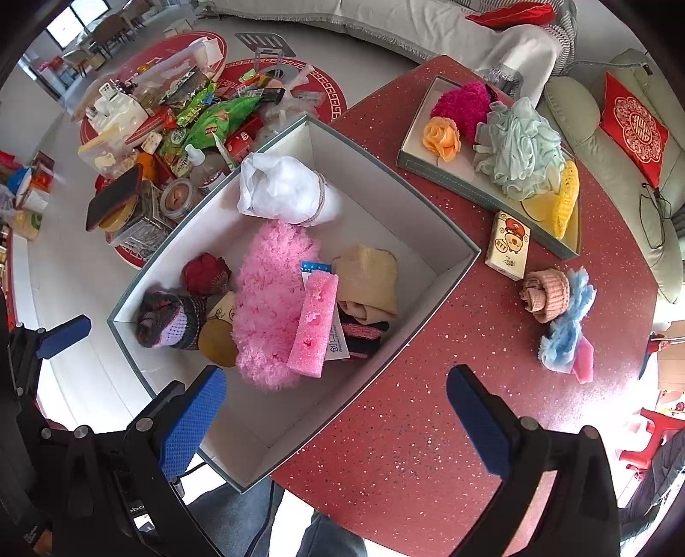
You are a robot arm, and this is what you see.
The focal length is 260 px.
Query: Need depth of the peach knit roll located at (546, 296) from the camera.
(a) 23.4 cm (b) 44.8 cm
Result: a
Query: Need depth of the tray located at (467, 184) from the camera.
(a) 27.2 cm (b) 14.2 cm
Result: a
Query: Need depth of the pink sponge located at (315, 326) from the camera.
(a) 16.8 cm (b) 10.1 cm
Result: a
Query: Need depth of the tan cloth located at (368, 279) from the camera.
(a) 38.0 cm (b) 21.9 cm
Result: b
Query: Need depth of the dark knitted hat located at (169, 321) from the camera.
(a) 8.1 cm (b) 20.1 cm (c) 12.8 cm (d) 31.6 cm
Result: b
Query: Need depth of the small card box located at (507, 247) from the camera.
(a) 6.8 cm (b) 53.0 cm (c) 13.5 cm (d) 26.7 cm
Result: d
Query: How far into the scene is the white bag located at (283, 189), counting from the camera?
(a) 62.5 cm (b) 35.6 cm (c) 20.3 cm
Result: c
